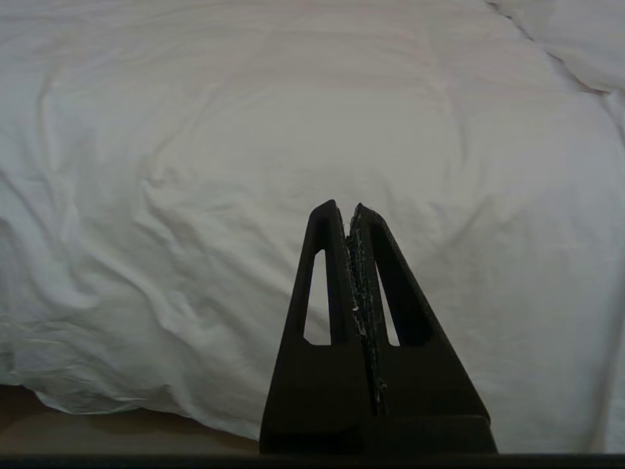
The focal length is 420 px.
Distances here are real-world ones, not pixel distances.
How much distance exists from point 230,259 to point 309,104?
0.211 metres

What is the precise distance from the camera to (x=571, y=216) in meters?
0.400

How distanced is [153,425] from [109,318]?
1.216 feet

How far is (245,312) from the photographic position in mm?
439

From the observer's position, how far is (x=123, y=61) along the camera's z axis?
60.0cm

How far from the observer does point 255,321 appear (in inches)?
17.36

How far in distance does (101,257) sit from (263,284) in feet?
0.582

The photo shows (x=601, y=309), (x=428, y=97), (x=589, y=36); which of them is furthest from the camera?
(x=589, y=36)

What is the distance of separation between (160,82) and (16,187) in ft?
0.684

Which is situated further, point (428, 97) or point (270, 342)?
point (428, 97)

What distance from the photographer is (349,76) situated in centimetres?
58.5

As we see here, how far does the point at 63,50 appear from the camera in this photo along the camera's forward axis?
2.075 feet

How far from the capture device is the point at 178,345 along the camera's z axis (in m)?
0.477

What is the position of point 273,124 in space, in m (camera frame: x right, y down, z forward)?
(-0.043, -0.124, 0.475)

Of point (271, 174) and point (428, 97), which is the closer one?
point (271, 174)

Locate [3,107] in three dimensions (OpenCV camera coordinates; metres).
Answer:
(-0.356, -0.147, 0.485)

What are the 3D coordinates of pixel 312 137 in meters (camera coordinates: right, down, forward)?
(0.000, -0.107, 0.462)

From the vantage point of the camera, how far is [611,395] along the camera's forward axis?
0.385m

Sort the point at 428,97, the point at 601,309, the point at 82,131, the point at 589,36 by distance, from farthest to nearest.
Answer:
the point at 589,36 > the point at 428,97 > the point at 82,131 > the point at 601,309

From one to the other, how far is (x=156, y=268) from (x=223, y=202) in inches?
4.18

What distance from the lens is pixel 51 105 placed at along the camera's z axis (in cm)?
48.9

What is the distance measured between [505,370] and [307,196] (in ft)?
0.880
